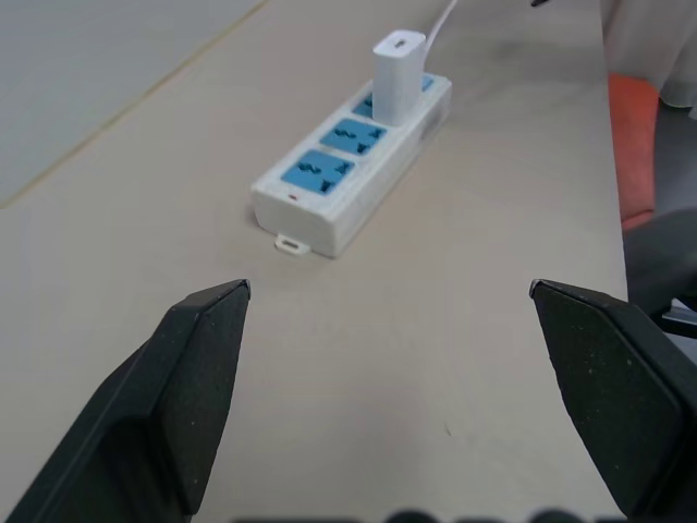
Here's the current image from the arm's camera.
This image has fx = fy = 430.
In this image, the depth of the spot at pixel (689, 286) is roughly 39.3 centimetres.
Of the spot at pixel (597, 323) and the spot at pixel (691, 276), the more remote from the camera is the spot at pixel (691, 276).
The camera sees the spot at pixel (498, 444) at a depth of 18.5 centimetres.
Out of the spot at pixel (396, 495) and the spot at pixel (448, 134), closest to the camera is the spot at pixel (396, 495).
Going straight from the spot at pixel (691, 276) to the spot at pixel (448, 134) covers 26.9 centimetres.
